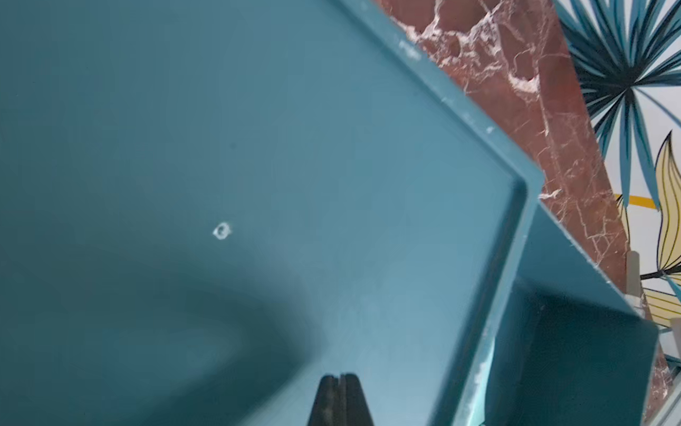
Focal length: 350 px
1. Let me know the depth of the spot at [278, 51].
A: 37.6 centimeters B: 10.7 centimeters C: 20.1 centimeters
B
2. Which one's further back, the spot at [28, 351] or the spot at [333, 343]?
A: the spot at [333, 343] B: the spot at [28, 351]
A
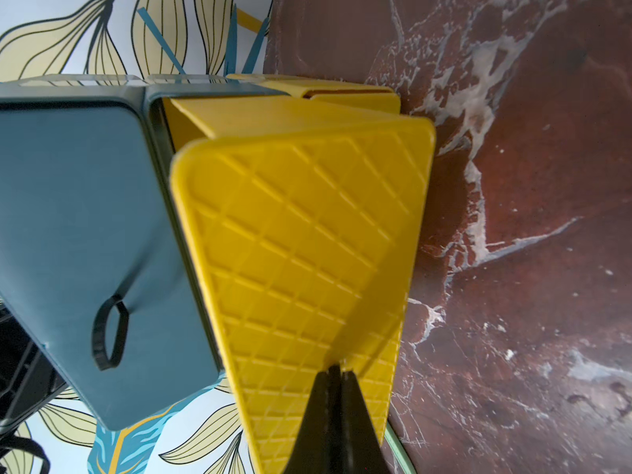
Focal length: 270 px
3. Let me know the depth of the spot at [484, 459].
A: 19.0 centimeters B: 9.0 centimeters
A
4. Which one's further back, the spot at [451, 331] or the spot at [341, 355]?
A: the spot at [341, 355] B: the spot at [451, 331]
B
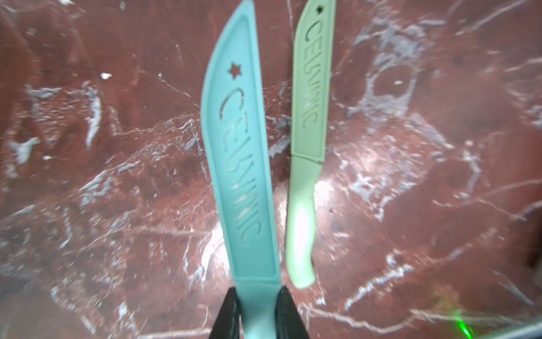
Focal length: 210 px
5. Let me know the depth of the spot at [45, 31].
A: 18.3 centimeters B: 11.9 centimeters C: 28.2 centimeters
B
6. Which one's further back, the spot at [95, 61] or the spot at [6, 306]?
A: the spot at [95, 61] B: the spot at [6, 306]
B
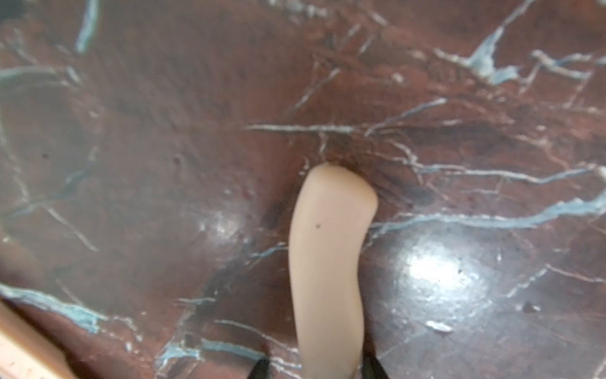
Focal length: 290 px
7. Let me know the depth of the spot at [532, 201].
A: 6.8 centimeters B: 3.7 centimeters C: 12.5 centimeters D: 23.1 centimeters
A
